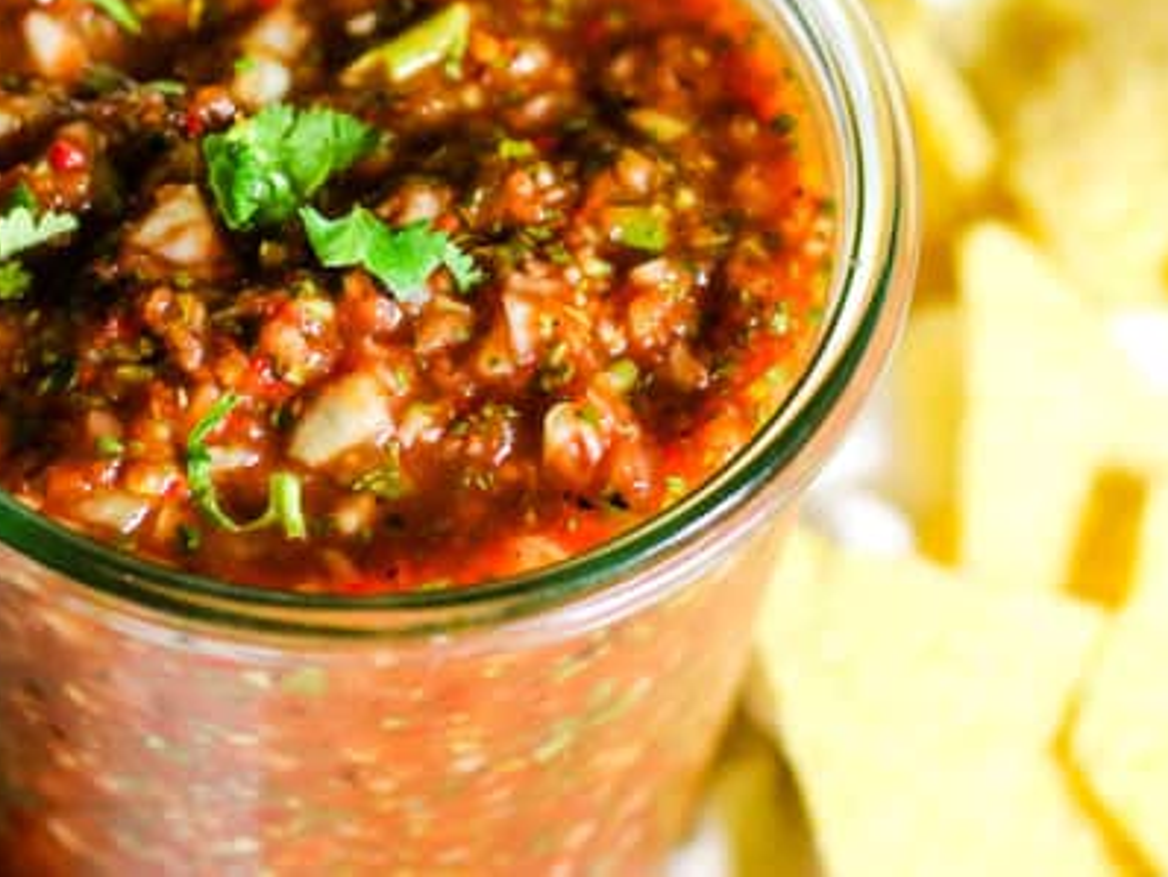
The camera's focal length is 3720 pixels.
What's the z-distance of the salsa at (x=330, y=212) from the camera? Approximately 0.317 m.
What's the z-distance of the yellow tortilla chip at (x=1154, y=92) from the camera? Approximately 0.421 m.
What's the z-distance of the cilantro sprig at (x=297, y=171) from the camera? Approximately 0.317 m.
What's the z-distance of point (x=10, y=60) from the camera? Approximately 0.334 m.
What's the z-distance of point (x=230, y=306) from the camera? Approximately 0.307 m.
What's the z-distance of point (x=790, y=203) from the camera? Approximately 0.329 m.
